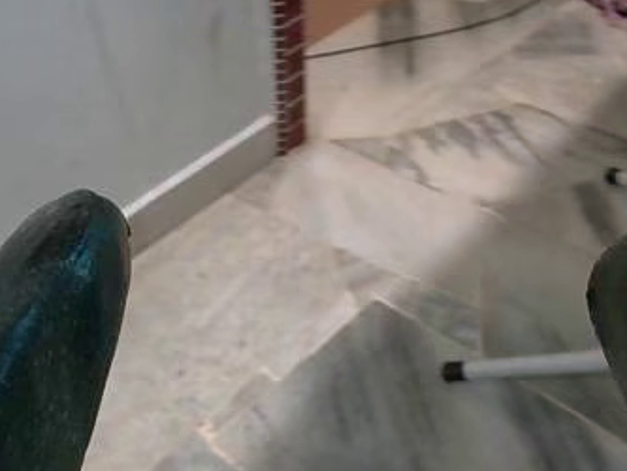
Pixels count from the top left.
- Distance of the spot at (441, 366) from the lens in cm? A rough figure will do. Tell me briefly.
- 103 cm.
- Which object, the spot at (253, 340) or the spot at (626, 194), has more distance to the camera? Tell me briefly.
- The spot at (626, 194).
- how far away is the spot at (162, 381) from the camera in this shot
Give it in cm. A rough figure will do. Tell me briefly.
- Depth: 101 cm.
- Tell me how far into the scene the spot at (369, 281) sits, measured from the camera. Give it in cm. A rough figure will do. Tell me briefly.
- It's about 113 cm away.
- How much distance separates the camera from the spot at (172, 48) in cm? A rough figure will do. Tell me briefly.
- That's 104 cm.
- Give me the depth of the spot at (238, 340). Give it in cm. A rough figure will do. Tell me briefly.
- Depth: 106 cm.
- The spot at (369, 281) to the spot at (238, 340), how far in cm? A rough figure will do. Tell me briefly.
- Around 21 cm, point to point.
